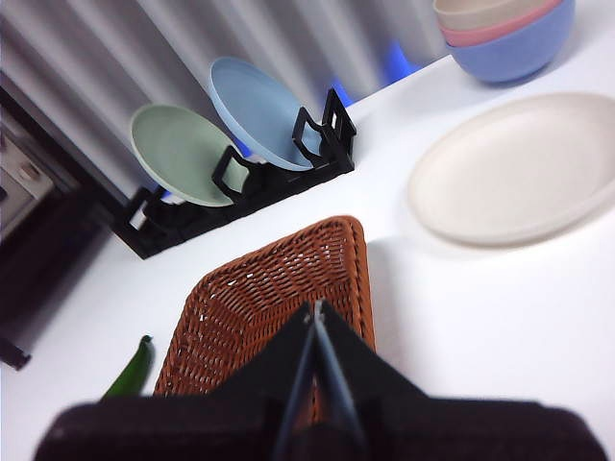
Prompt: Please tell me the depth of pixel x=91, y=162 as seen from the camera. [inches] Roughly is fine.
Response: Somewhere near 36 in.

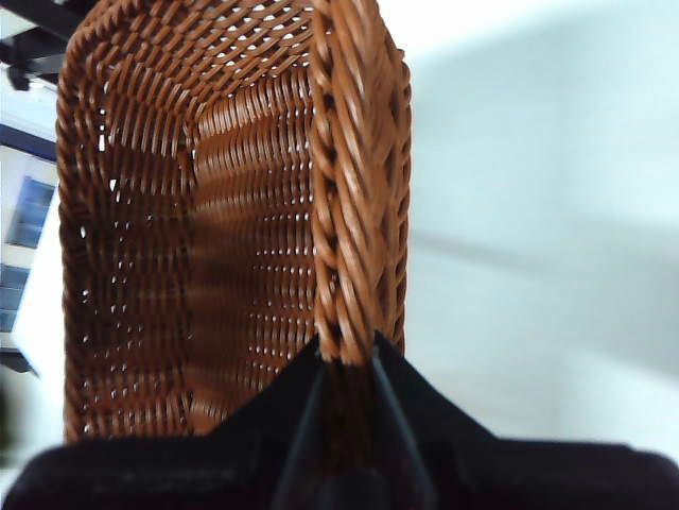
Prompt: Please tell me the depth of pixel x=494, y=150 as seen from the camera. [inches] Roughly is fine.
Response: Somewhere near 12 in.

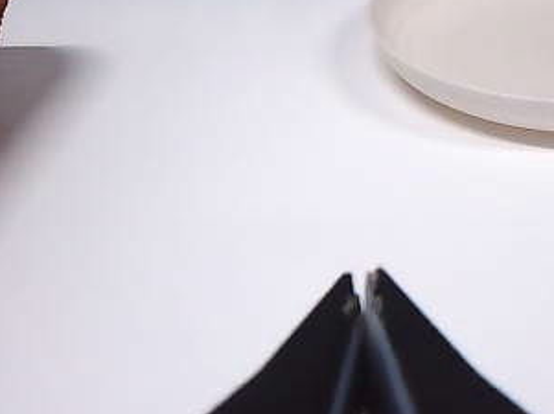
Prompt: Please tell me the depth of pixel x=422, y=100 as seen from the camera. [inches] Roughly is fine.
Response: Somewhere near 15 in.

